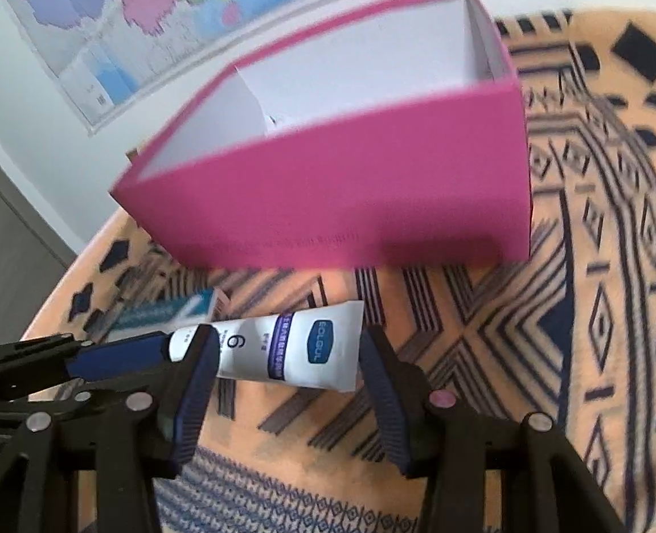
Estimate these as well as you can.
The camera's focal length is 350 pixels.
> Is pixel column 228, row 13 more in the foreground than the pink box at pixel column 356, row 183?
no
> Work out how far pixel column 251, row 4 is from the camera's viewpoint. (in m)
Estimated at 0.334 m.
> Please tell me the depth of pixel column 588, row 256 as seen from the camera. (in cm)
15.0 cm, roughly.
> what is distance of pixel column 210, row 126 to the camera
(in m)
Looks like 0.341 m.
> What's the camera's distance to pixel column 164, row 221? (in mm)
247 mm, roughly.
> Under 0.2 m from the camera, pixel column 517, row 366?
yes
